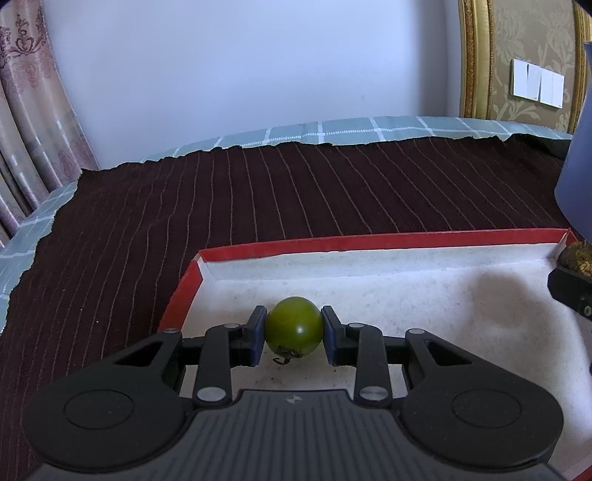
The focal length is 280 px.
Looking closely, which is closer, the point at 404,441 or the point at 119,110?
the point at 404,441

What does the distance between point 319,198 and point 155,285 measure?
7.11 inches

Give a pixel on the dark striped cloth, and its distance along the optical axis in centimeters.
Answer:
(259, 192), 30.4 centimeters

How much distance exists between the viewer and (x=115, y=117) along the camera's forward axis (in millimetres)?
720

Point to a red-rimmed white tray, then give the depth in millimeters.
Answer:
[370, 241], 182 millimeters

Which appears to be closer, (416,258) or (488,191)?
(416,258)

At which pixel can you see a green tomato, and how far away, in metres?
(294,326), 0.125 metres

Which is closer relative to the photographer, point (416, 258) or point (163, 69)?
point (416, 258)

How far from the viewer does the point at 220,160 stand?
0.39m

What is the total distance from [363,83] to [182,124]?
0.53 m

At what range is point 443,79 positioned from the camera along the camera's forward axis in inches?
20.53

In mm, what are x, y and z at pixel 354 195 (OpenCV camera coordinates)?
(62, -52, 275)

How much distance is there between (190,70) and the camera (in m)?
0.61

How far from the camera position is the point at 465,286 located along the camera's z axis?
0.17 m

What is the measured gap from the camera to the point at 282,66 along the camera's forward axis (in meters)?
0.58

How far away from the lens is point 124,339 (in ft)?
0.62

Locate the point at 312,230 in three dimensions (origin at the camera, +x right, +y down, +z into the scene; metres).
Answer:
(0.017, -0.014, 0.248)

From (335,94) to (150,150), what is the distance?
2.020 ft

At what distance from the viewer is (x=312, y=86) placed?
24.19 inches

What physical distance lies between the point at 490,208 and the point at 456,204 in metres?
0.04
